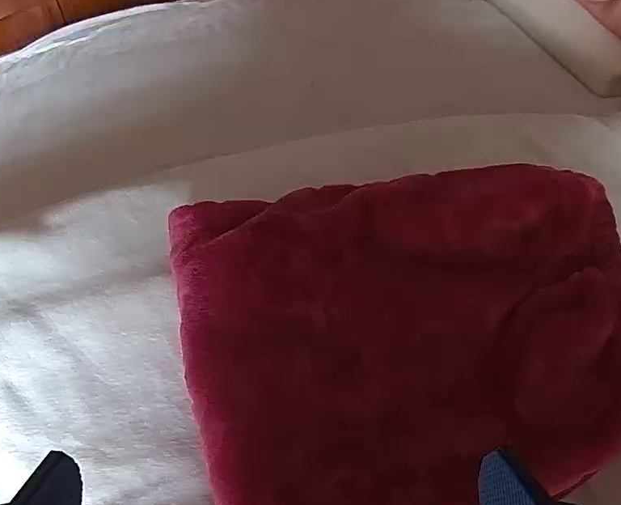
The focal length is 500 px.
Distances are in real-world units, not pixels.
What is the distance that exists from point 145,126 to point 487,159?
2.023ft

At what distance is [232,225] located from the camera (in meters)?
0.359

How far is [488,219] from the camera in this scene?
32.3cm

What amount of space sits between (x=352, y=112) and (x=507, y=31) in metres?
0.544

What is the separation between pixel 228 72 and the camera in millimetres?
962

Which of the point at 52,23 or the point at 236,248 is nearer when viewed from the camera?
the point at 236,248

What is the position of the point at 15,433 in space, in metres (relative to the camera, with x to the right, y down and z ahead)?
(-0.236, 0.140, 0.327)

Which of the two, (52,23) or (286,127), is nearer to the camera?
(286,127)

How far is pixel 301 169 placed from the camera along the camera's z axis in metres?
0.493

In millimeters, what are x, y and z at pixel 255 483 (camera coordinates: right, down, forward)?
(-29, 127, 251)

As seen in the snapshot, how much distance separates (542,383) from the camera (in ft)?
0.874

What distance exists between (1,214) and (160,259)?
1.637 feet

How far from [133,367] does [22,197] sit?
56.2 centimetres

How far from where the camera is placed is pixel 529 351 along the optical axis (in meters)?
0.280

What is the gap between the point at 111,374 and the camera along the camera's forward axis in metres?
0.357

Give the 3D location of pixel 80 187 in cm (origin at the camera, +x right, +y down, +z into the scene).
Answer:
(-37.6, -11.5, 75.4)

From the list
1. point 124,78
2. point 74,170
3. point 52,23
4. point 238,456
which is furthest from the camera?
point 52,23

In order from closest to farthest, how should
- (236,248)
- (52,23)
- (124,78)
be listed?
(236,248) < (124,78) < (52,23)

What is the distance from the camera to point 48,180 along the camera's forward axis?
775mm

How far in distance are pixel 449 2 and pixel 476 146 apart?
89.6 cm

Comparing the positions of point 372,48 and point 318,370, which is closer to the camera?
point 318,370

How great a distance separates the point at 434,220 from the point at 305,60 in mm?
752

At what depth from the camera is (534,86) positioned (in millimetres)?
893
